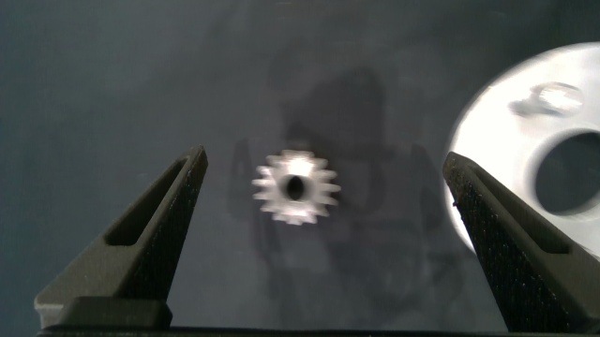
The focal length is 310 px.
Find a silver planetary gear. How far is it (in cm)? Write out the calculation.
Position in the image: (294, 183)
Edge pixels: (292, 224), (299, 152)
Size in the image = √((299 − 292)² + (224 − 152)²) = 72 px
Actual size ≈ 4.0 cm
Distance = focal length × actual size ÷ size in the image = 310 × 4.0 ÷ 72 = 17.2 cm
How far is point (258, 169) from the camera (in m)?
0.188
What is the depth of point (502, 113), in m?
0.166
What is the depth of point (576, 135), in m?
0.168
